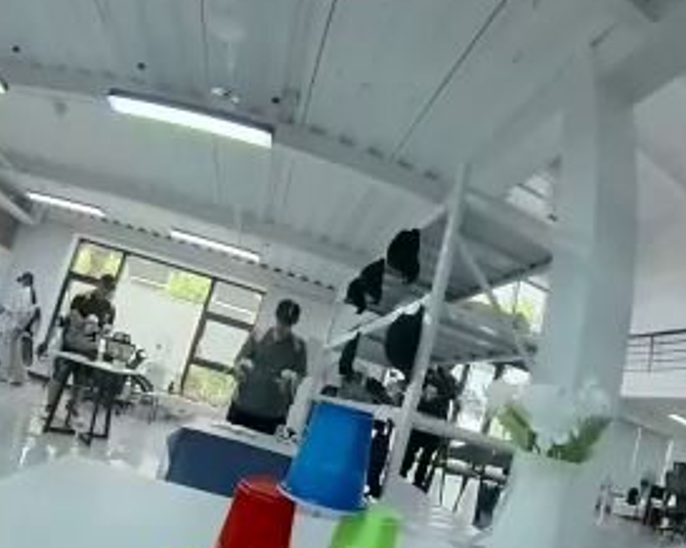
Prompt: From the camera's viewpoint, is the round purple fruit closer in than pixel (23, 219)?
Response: Not in the image.

